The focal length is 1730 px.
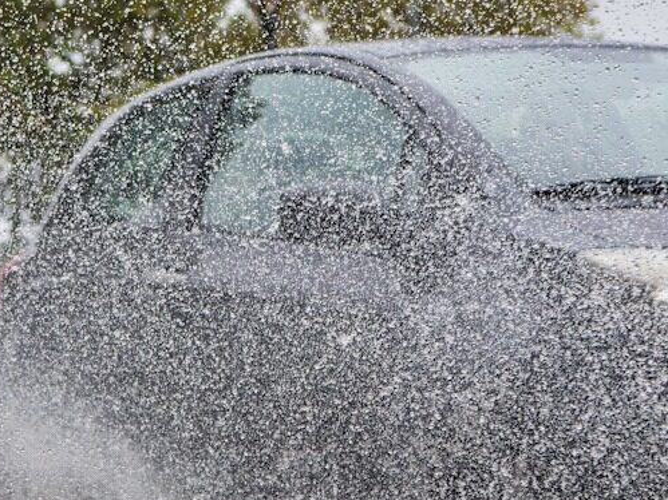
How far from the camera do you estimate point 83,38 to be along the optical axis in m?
9.08

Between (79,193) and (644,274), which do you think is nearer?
(644,274)

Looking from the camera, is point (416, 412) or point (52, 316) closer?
point (416, 412)

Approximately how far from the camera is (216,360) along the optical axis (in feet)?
15.1

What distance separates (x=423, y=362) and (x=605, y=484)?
56 cm

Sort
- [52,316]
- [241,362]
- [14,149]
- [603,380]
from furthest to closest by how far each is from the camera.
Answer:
[14,149] > [52,316] > [241,362] > [603,380]

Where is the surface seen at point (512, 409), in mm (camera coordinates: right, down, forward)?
(373, 337, 3683)

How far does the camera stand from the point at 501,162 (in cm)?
412

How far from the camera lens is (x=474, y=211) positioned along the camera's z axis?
4.02 metres

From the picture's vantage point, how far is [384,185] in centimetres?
423

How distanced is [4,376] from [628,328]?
2.74m

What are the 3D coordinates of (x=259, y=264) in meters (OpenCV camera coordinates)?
(-0.20, 0.04, 4.51)

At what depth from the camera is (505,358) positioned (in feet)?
12.2

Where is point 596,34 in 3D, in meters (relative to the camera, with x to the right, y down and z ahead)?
(0.80, -0.67, 5.44)

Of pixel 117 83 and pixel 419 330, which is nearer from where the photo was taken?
pixel 419 330

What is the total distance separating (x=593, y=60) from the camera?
483 cm

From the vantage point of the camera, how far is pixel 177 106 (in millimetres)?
5370

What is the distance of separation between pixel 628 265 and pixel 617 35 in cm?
185

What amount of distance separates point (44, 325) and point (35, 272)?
0.31m

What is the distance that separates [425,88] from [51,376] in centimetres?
168

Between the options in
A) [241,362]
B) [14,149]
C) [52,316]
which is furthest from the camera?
[14,149]

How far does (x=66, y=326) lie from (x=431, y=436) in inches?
73.2

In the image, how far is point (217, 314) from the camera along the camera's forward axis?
459 cm
